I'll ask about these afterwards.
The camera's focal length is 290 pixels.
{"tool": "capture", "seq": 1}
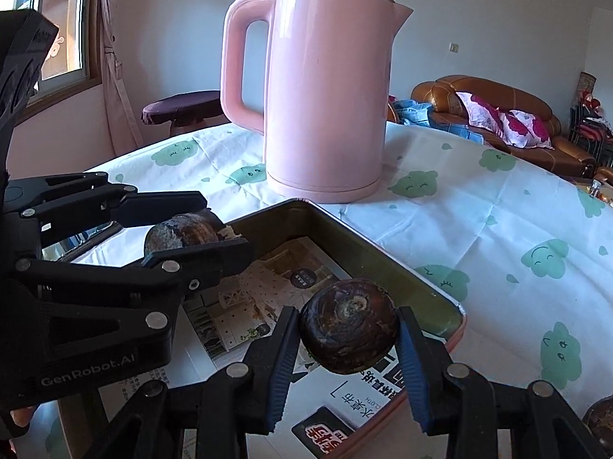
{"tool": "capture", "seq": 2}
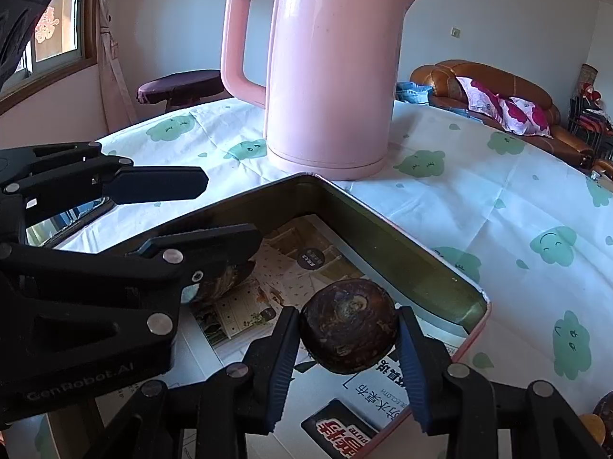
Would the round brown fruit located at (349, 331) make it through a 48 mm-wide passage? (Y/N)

Y

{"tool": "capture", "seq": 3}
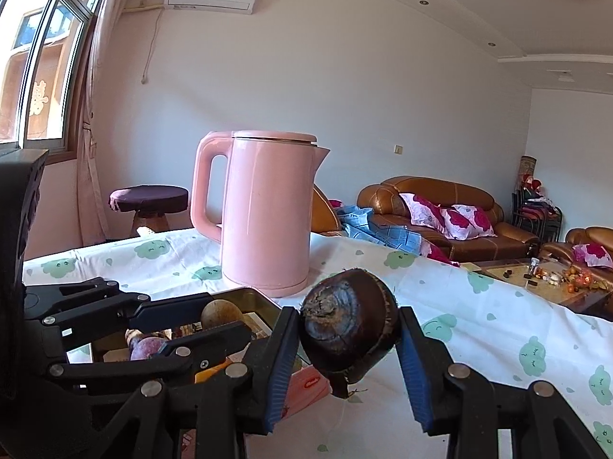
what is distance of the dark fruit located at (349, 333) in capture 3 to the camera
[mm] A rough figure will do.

102

